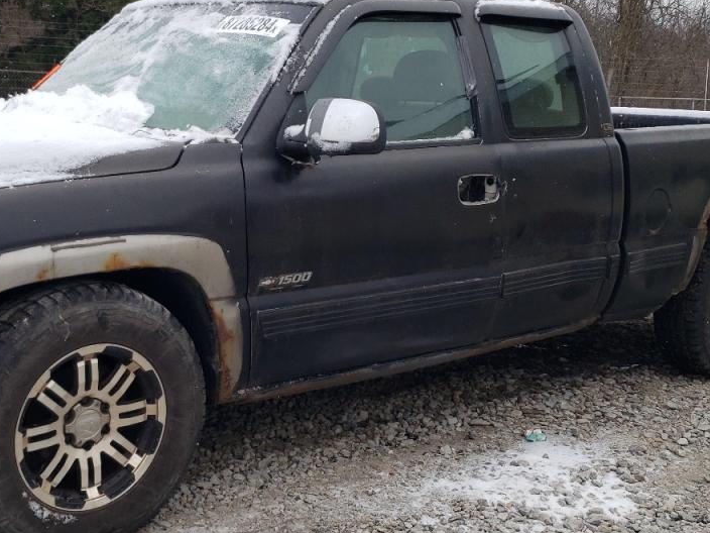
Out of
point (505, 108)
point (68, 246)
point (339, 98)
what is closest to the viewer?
point (68, 246)

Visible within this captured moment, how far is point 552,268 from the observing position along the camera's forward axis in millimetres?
4567

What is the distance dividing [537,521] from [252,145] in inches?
65.6

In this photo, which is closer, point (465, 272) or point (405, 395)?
point (465, 272)

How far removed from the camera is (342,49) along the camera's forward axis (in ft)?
12.9

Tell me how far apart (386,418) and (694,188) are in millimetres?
1885

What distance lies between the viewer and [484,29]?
4.48m

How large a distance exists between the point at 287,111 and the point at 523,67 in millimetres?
1377

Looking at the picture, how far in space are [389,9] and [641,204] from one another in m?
1.60

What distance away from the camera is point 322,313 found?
12.3ft

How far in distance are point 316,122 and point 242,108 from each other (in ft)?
0.93

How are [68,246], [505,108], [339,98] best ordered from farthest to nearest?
[505,108], [339,98], [68,246]

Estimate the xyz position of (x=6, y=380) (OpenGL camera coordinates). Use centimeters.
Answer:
(-102, -33, -295)

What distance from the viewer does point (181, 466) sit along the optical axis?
3.43 meters

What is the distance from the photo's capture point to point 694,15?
97.2 ft

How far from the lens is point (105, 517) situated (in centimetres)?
325

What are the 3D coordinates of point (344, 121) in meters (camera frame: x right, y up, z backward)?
(-0.04, 0.49, -3.54)

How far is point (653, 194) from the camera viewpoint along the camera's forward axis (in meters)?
4.99

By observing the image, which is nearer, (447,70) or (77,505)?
(77,505)

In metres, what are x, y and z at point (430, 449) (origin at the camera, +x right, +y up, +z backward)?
(0.31, -0.77, -4.39)

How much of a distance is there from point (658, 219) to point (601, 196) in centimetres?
45

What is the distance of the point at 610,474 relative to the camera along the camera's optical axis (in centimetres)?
423
